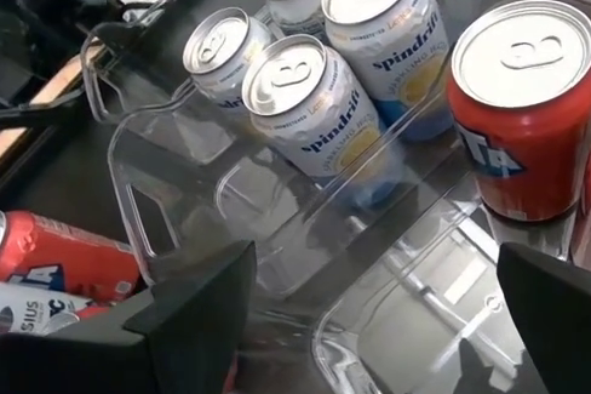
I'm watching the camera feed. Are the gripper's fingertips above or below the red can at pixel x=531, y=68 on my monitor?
below
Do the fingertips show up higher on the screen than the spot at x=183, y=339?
yes
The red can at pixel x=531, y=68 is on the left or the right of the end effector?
right
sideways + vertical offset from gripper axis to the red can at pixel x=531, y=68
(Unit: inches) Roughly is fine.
right by 3 / up by 2
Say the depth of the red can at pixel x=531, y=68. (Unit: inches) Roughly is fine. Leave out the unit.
6
